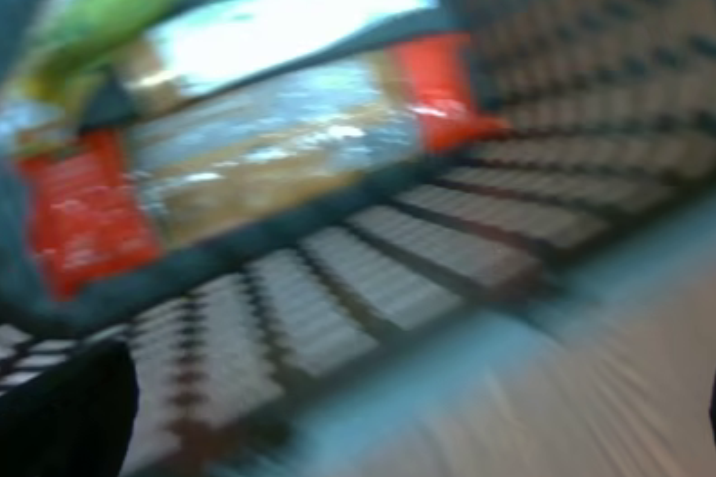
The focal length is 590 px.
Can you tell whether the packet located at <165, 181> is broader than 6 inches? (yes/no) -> No.
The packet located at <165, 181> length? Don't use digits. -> Twelve inches.
